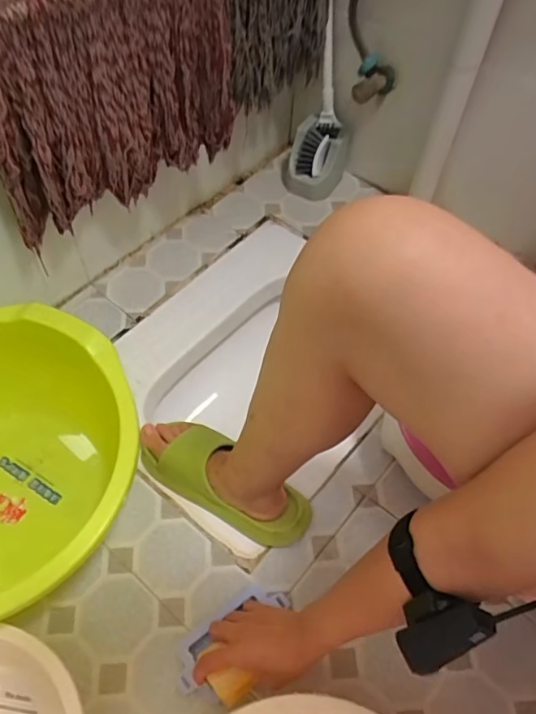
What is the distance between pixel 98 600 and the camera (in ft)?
2.082

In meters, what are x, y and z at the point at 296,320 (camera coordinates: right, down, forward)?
(0.020, -0.027, 0.391)

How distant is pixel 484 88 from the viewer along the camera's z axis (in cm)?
85.9

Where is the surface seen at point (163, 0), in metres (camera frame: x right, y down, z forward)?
(-0.131, -0.440, 0.659)

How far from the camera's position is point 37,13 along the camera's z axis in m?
0.564

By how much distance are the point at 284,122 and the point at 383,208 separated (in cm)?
83.1

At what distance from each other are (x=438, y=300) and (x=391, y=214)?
62mm

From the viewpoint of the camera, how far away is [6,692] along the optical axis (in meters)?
0.566

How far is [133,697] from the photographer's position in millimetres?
575

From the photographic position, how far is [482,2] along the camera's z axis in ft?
2.427

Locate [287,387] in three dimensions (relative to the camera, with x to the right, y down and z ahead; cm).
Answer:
(1.6, 2.7, 44.1)

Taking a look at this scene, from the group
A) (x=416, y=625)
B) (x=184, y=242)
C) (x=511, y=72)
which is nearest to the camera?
(x=416, y=625)

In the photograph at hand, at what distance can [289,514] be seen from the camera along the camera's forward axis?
2.237ft

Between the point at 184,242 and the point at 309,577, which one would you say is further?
the point at 184,242

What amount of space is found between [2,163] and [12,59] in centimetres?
11.7

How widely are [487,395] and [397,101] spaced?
796 millimetres

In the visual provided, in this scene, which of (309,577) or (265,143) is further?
(265,143)

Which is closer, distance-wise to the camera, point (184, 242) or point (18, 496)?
point (18, 496)

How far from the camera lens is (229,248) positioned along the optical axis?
40.35 inches

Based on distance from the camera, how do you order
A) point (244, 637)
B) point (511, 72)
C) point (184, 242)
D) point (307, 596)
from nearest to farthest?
point (244, 637)
point (307, 596)
point (511, 72)
point (184, 242)

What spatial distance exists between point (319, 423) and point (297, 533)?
0.952 feet

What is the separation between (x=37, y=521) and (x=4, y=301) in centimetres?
38.7

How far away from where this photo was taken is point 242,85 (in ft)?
2.851
